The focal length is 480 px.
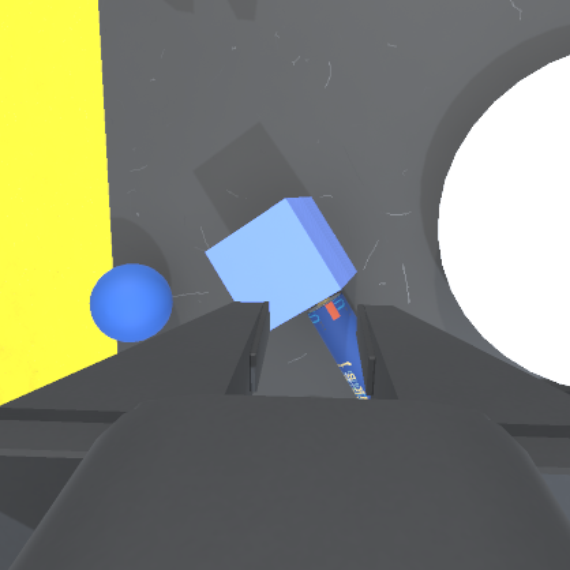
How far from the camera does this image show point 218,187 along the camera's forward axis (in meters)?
0.26

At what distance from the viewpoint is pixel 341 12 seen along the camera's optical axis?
0.23 meters

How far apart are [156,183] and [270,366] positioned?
0.403 ft

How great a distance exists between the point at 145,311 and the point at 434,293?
14.8cm

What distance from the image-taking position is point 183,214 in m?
0.27

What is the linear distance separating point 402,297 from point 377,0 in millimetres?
146

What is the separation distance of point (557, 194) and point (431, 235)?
5.8cm

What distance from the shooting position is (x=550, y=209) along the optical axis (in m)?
0.21

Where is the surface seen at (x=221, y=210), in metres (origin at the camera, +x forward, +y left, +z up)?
(0.264, 0.035, 0.041)

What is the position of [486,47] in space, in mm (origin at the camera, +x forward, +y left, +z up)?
(210, -93, 110)

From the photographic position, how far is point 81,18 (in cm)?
120.3

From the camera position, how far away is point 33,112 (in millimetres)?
1297

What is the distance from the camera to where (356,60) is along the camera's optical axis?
0.23m

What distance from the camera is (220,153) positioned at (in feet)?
0.84
